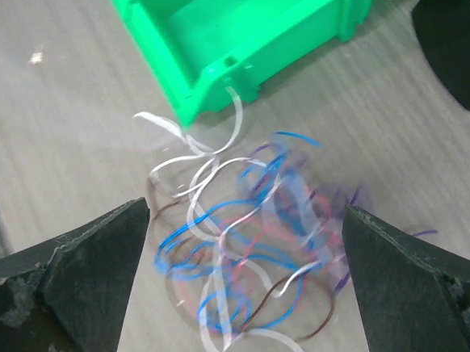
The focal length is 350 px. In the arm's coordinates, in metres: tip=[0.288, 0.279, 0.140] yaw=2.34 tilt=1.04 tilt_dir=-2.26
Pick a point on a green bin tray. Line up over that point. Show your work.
Green bin tray: pixel (223, 29)
Going straight down, the gripper lands at: (274, 218)
Error right in the image ≈ -0.044 m
Error up in the image ≈ 0.161 m
Image right, in the arm's axes = (cos(yaw), sin(yaw)) = (cos(2.34), sin(2.34)) = (-0.696, 0.718)
Image up, in the arm's axes = (-sin(yaw), cos(yaw)) = (-0.718, -0.696)
Move = error right * image right + error up * image up = -0.044 * (-0.696, 0.718) + 0.161 * (-0.718, -0.696) = (-0.085, -0.144) m
Target = tip + move = (0.288, 0.279) + (-0.085, -0.144) = (0.203, 0.135) m
Distance to move = sqrt((-0.085)^2 + (-0.144)^2) = 0.167 m
Lined up already (within 0.02 m)? 0.167 >= 0.02, so no
